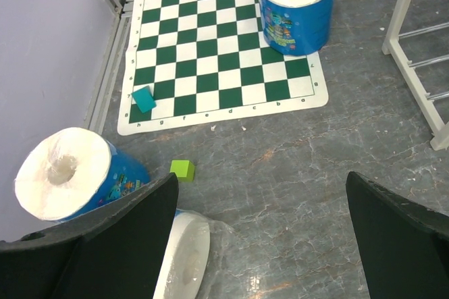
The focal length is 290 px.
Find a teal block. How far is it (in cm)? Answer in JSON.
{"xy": [140, 95], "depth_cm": 46.1}
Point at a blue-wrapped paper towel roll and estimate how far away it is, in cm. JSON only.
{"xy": [296, 1], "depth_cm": 39.2}
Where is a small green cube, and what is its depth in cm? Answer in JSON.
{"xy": [182, 167], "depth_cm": 39.4}
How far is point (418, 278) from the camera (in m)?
0.081
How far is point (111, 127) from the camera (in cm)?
46.5
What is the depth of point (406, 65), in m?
0.412
